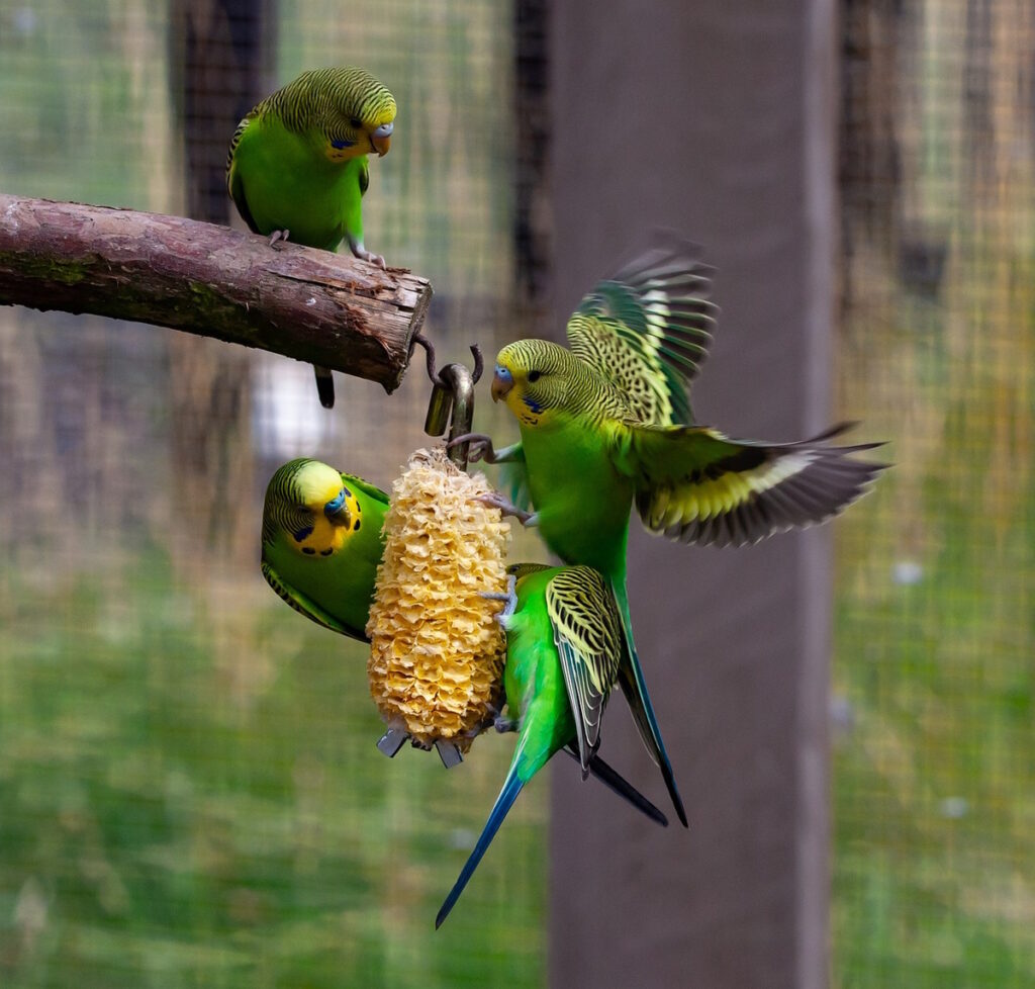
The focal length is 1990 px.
### If you stretched a string from the yellow and green budgerigar @ (647,441) straight to the metal clip clasp @ (451,398), how long would it be? A rough figure will do.
3 inches

### How far is the yellow corn cob @ (439,606) from the point at (663,342)? A rough figure will do.
8 inches

### The point at (663,342) and the yellow corn cob: which one is nearer to the camera?
the yellow corn cob

### From the camera, how far is the point at (255,270)? A rough figure will do.
25 inches

### Range to the metal clip clasp? A rough figure will do.
26 inches

